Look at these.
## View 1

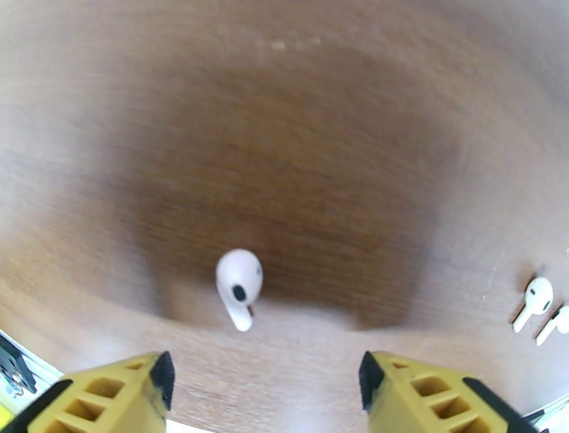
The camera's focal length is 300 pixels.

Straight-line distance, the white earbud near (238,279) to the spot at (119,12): 3 inches.
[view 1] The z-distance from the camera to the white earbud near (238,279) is 3 inches.
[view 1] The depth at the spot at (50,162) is 3 inches.
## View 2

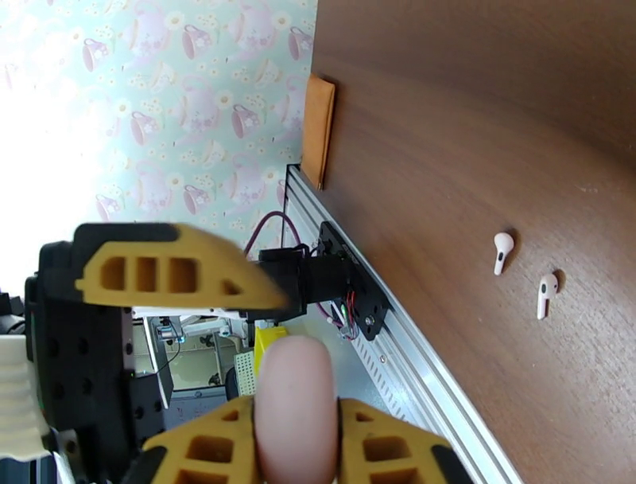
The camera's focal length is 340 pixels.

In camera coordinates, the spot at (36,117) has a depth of 18 inches.
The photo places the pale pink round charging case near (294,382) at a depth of 3 inches.
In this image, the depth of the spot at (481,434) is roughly 9 inches.
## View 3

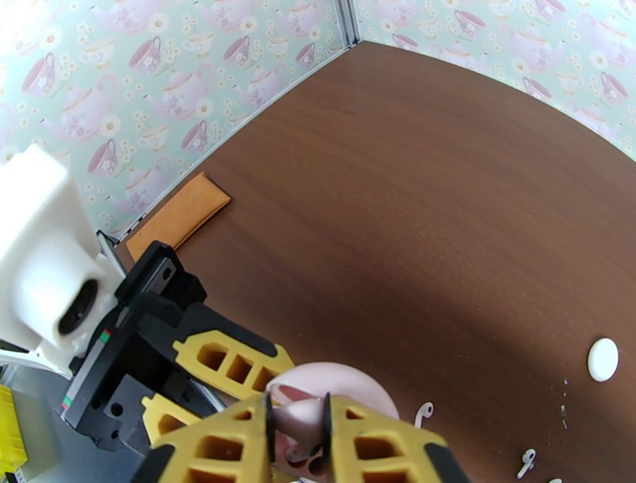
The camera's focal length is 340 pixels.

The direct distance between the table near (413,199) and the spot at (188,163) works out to 17 inches.
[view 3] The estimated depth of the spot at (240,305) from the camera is 15 inches.
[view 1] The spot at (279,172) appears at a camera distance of 3 inches.
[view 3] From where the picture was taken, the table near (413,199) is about 16 inches away.
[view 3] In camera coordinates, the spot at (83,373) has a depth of 4 inches.
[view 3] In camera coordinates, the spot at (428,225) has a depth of 15 inches.
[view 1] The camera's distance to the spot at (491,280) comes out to 4 inches.
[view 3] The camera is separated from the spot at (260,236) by 17 inches.
